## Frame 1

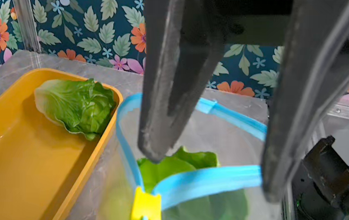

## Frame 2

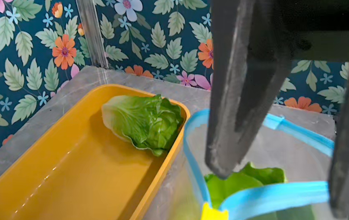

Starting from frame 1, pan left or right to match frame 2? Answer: left
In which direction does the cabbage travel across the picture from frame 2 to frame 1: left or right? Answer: left
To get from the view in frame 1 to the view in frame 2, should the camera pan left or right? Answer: left
